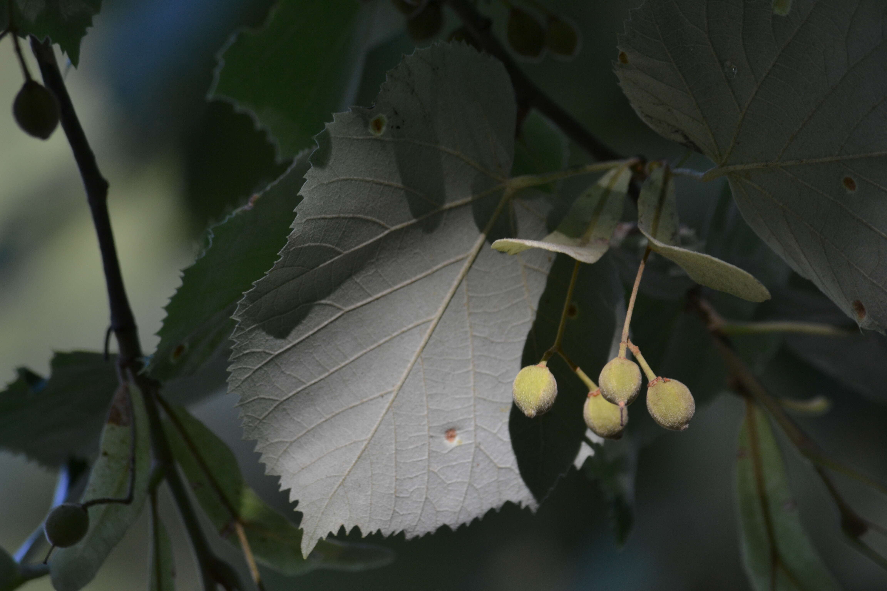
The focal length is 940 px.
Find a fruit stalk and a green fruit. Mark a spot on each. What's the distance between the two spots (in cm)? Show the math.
Fruit stalk: pixel (632, 303), depth ≈ 13.0 cm
Green fruit: pixel (35, 110), depth ≈ 16.0 cm
Offset across the image ≈ 10.1 cm
Depth offset = 16.0 - 13.0 = 3.0 cm
Total distance = √(offset across the image² + depth offset²) = √(10.1² + 3.0²) = 10.5 cm
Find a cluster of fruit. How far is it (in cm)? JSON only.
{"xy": [609, 395], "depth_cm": 12.5}
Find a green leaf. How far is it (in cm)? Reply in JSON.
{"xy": [396, 309], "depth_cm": 14.6}
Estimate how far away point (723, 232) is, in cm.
22.4
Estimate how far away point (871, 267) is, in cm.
13.6
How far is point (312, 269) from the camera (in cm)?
13.9
